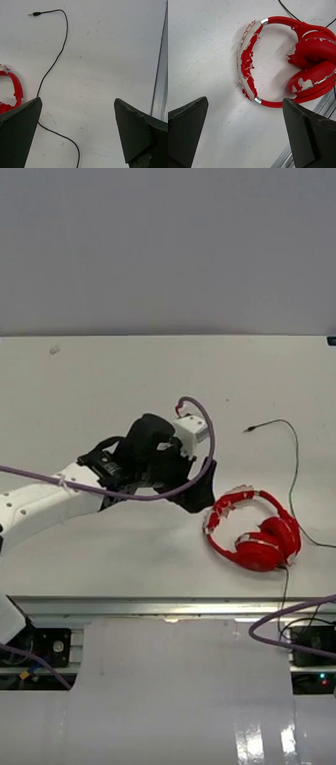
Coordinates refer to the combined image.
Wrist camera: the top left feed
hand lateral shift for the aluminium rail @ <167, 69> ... 0.213 m right
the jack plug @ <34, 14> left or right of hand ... left
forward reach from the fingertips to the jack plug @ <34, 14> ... 0.302 m
